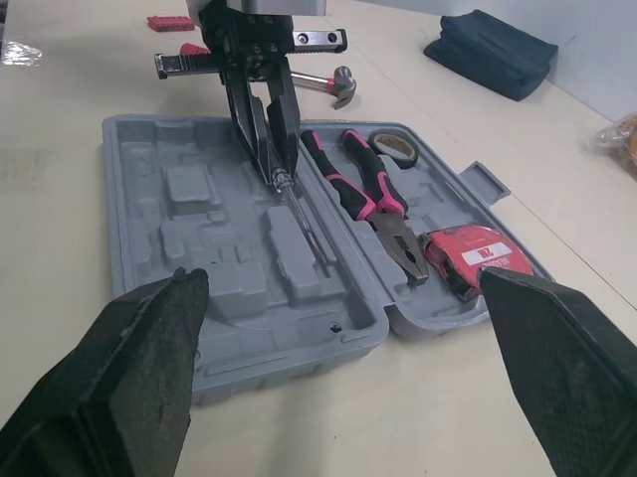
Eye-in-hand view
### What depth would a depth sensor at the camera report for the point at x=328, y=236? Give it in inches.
Approximately 9.1 inches

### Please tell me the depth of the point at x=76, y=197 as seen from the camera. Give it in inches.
Approximately 8.6 inches

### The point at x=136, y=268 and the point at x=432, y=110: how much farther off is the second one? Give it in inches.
Approximately 10.9 inches

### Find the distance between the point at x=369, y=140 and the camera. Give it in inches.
Approximately 12.9 inches

